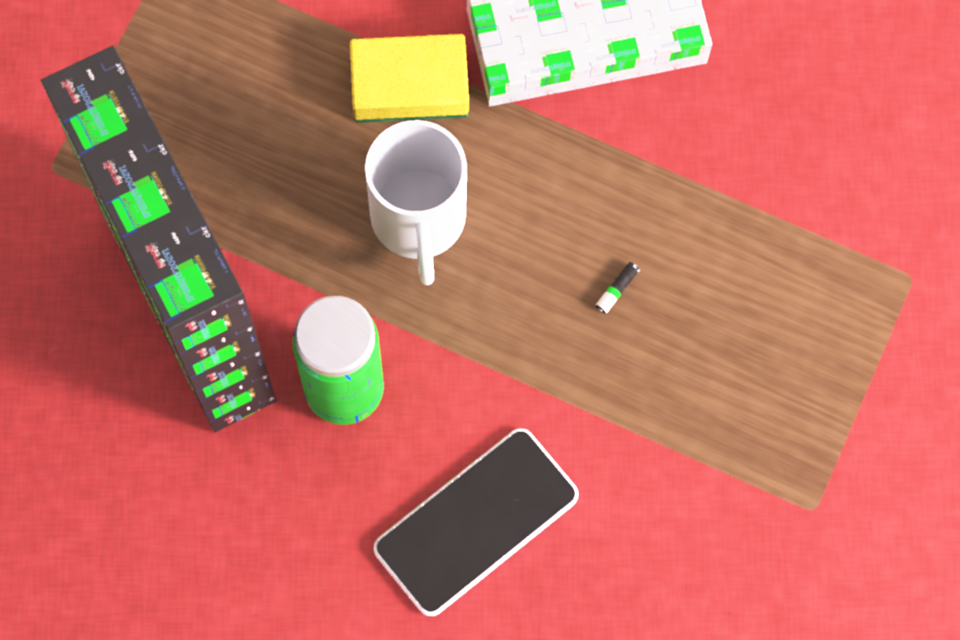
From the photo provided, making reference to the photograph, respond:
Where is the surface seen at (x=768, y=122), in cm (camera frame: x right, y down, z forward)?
(22.9, -15.7, 173.4)

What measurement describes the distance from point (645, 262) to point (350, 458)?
0.28 metres

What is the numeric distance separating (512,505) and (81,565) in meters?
0.32

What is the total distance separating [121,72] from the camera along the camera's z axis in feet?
4.70

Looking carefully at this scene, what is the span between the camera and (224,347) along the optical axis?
1.47m

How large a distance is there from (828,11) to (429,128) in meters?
0.36

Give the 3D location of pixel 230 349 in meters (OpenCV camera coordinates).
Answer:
(-0.169, 0.020, 1.485)

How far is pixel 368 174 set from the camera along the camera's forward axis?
5.272 feet

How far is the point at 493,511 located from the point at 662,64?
38.2 centimetres

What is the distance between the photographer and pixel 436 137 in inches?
64.37

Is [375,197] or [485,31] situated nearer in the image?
[375,197]

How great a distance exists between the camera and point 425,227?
63.42 inches

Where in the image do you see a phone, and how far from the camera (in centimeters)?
(475, 522), 163.2 centimeters

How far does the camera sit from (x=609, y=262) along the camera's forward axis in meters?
1.70

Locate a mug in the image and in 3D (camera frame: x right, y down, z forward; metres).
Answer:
(417, 183), at (-0.049, -0.107, 1.711)

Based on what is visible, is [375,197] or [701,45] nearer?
[375,197]

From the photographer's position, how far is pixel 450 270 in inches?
66.74

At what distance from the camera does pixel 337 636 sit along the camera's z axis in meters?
1.61
